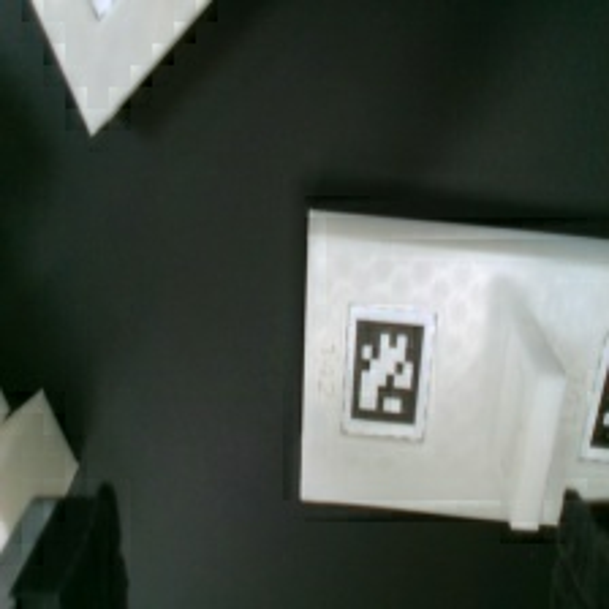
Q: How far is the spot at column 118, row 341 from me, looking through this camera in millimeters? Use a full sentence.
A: Along the camera's viewing axis, the spot at column 118, row 341 is 144 mm out.
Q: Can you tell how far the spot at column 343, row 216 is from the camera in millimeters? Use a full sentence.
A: As far as I can tell, the spot at column 343, row 216 is 126 mm from the camera.
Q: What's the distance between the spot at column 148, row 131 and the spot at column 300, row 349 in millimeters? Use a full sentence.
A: The segment joining the spot at column 148, row 131 and the spot at column 300, row 349 has a length of 60 mm.
